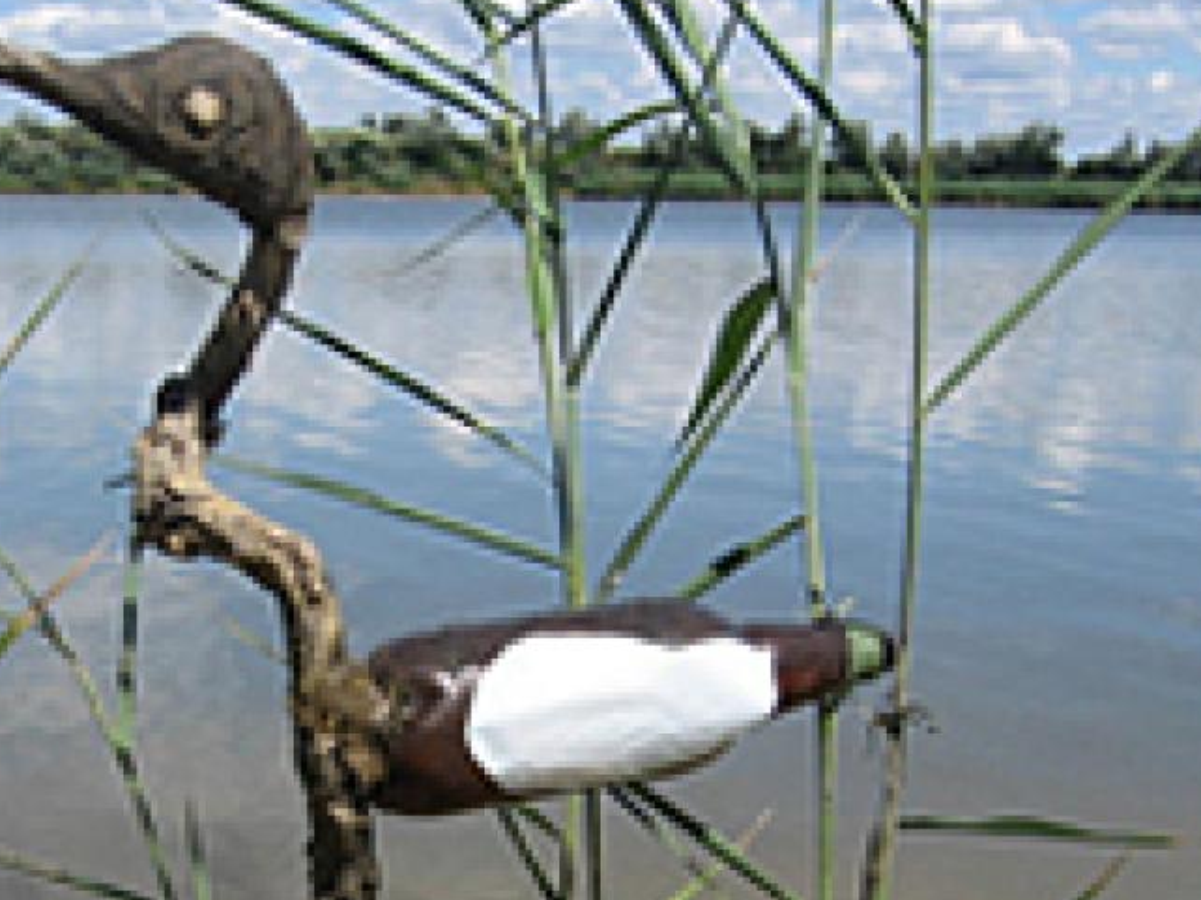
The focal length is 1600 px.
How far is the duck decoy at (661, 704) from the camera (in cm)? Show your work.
Endpoints: (387, 731), (893, 661)
Real size ≈ 32.9 cm
Size in the image = √((893 − 387)² + (731 − 661)²) = 511 px
Depth = focal length × real size ÷ size in the image = 1600 × 32.9 ÷ 511 = 103.0 cm
